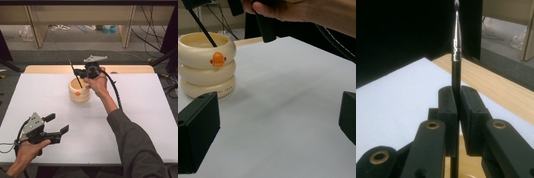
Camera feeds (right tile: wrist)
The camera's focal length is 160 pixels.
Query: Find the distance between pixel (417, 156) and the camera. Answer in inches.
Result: 2.0 inches
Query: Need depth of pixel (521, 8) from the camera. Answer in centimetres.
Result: 147.3 centimetres
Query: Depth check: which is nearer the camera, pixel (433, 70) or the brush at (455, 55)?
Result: the brush at (455, 55)
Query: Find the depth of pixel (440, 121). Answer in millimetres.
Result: 72 millimetres
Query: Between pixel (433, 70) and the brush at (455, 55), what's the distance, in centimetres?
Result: 33.9 centimetres
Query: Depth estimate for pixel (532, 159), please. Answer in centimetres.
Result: 5.0 centimetres
